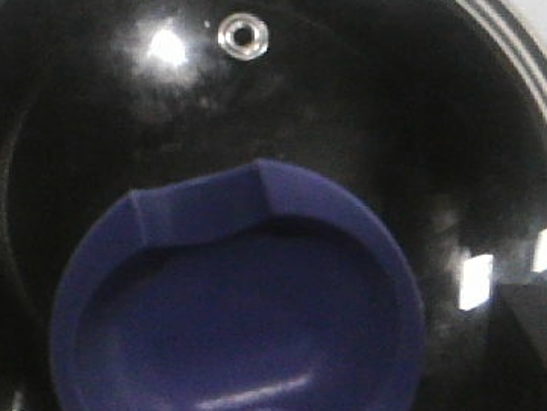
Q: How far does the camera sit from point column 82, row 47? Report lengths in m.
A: Maybe 0.233 m.
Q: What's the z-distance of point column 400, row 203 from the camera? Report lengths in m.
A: The camera is 0.244 m from point column 400, row 203.
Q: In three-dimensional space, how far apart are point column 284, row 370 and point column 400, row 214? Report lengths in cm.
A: It's about 12.0 cm.
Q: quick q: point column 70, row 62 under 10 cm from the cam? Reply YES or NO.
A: NO.
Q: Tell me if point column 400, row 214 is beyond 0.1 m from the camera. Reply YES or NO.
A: YES.
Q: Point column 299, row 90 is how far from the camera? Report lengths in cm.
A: Depth: 24.6 cm.
